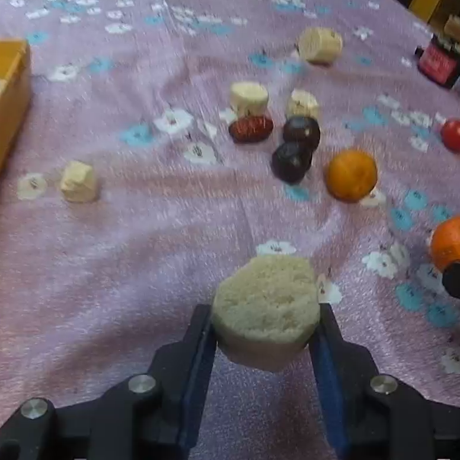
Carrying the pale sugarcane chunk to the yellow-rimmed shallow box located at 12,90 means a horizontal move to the left in the frame.
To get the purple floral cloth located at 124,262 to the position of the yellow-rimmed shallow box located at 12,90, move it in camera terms 85 mm left, 98 mm up and 8 mm forward.
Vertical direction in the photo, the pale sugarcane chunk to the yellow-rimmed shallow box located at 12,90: up.
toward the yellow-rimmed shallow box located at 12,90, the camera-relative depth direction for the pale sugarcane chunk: farther
